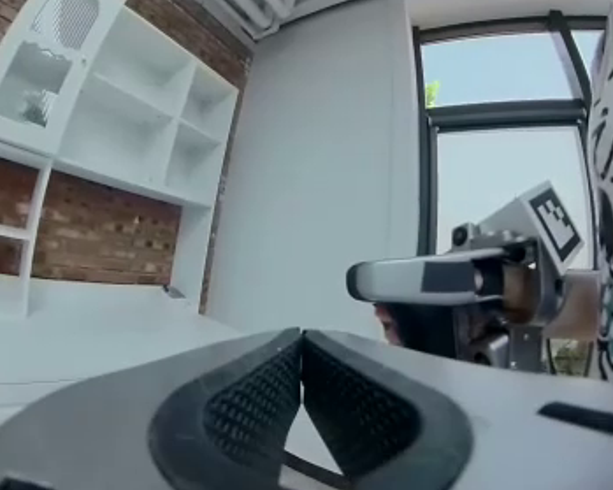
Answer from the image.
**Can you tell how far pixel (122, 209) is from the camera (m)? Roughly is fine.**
1.1 m.

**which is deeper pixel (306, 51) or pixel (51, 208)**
Pixel (306, 51).

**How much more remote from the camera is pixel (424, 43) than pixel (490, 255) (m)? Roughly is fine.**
1.2 m.

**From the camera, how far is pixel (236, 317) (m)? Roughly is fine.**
1.5 m.

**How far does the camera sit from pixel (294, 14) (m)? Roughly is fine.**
1.4 m.

